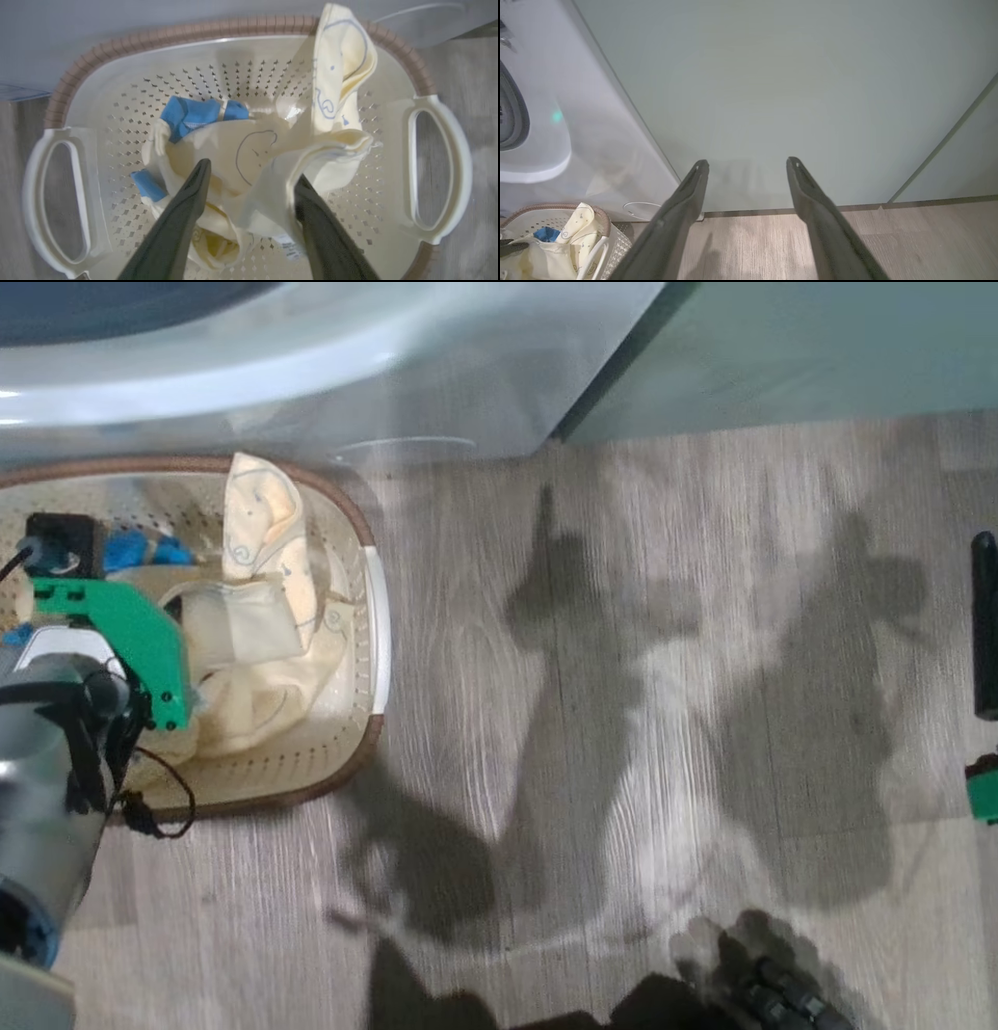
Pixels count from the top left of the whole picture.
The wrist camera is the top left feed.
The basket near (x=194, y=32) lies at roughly 14.8 cm from the camera.
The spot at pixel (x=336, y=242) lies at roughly 6.1 cm from the camera.
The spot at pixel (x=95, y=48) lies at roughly 15.0 cm from the camera.
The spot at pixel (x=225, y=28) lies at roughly 14.7 cm from the camera.
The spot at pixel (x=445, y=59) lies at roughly 31.3 cm from the camera.
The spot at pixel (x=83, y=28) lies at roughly 14.2 cm from the camera.
